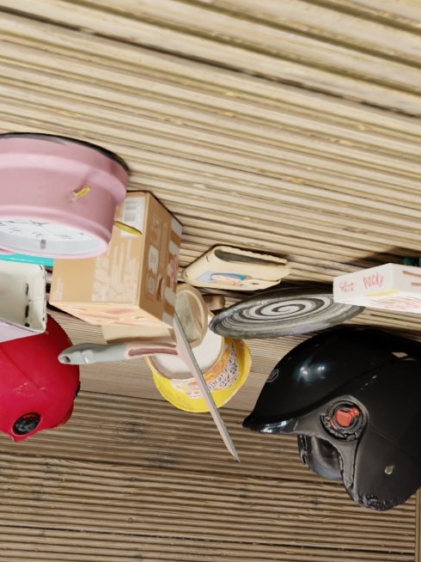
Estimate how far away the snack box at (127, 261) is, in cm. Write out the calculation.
Opposite edges: (129, 191), (128, 326)
Real span ≈ 11.2 cm
Apparent span = √((129 - 128)² + (326 - 191)²) = 135 px
Focal length ≈ 790 px
Distance from the camera = focal length · real span / apparent span = 790 · 11.2 / 135 = 65.5 cm
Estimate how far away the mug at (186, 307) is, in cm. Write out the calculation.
Opposite edges: (101, 326), (207, 331)
Real span ≈ 13.0 cm
Apparent span = √((207 - 101)² + (331 - 326)²) = 106 px
Distance from the camera = focal length · real span / apparent span = 790 · 13.0 / 106 = 96.9 cm
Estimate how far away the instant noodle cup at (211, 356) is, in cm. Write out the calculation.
Opposite edges: (158, 391), (250, 351)
Real span ≈ 13.6 cm
Apparent span = √((250 - 158)² + (391 - 351)²) = 100 px
Distance from the camera = focal length · real span / apparent span = 790 · 13.6 / 100 = 107.4 cm
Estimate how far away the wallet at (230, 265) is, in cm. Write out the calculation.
Opposite edges: (190, 264), (289, 273)
Real span ≈ 10.1 cm
Apparent span = √((289 - 190)² + (273 - 264)²) = 99 px
Distance from the camera = focal length · real span / apparent span = 790 · 10.1 / 99 = 80.6 cm
